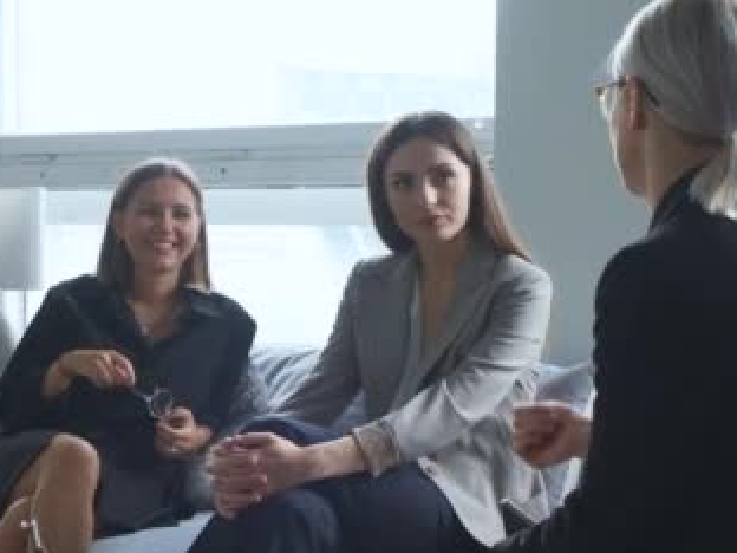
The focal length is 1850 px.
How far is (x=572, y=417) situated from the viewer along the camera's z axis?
2.50m

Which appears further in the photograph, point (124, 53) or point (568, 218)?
point (124, 53)

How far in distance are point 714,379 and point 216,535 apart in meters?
1.59

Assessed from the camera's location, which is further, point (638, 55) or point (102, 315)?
point (102, 315)

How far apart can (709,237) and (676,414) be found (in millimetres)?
211

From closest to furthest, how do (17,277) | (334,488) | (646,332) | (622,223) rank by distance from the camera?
1. (646,332)
2. (334,488)
3. (622,223)
4. (17,277)

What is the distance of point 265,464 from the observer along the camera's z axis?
3.54 meters

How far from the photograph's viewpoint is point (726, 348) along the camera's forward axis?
6.99 feet

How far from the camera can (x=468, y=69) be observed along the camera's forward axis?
5.01 metres

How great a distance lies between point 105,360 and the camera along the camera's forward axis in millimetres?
4176

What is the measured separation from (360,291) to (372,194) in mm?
212

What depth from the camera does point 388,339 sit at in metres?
3.95

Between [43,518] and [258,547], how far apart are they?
2.30 ft

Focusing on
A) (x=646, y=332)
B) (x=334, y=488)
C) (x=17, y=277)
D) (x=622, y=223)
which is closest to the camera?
(x=646, y=332)

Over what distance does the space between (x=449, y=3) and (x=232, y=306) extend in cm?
116

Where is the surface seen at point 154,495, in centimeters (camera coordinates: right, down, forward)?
(-49, 50, 420)

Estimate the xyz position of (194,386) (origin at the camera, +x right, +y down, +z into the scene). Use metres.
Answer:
(-0.41, 0.26, 4.31)

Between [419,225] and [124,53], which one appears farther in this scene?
[124,53]

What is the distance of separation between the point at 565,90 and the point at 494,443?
3.34ft

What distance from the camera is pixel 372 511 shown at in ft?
11.9

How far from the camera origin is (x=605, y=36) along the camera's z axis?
4.32 metres

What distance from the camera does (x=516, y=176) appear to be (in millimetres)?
4489

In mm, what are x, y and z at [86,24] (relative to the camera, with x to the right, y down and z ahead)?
(-917, -818, 5980)
